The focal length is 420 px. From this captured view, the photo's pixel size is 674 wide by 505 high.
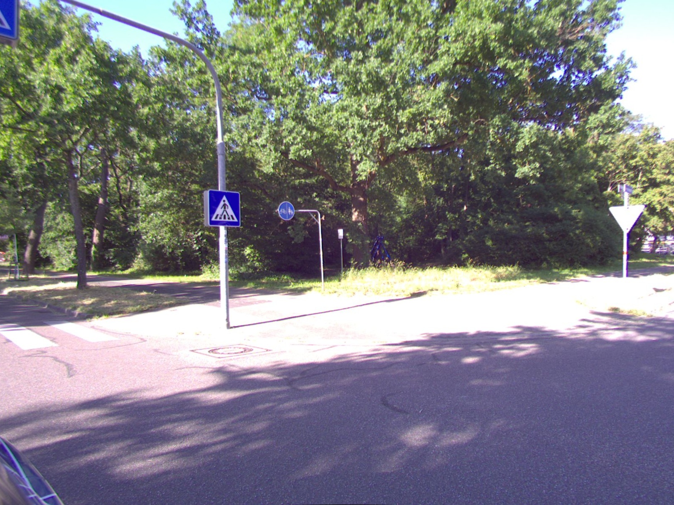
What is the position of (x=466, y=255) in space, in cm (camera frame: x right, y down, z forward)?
(866, 19, 2785)

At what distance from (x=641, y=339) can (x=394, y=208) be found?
52.8 ft

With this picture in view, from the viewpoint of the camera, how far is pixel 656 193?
34.4 m

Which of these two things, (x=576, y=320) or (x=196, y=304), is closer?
(x=576, y=320)

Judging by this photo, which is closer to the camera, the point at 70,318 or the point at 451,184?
the point at 70,318

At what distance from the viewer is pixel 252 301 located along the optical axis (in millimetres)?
13506

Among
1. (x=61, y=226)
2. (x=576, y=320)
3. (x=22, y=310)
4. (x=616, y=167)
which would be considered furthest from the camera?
(x=616, y=167)

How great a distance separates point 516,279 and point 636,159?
25481 mm

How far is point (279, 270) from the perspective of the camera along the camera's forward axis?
80.7ft

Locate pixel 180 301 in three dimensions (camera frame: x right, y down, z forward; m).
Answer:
(-4.99, 1.53, 13.54)

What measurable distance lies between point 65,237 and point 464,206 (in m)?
36.0

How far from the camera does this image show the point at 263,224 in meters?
22.7

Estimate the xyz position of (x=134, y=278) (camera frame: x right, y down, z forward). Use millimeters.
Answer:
(-12717, 1573, 26742)

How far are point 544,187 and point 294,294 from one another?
21718 mm

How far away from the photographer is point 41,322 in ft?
34.9

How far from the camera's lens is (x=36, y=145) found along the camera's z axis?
55.5 feet

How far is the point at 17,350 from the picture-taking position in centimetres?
707

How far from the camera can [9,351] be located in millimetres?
7047

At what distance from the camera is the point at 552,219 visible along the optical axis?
27.8 m

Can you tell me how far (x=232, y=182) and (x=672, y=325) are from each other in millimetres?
17209

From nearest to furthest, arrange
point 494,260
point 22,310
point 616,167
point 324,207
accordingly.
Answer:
1. point 22,310
2. point 324,207
3. point 494,260
4. point 616,167

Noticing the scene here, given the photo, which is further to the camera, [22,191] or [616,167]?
[616,167]

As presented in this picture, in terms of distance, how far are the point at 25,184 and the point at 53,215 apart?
13.3 m
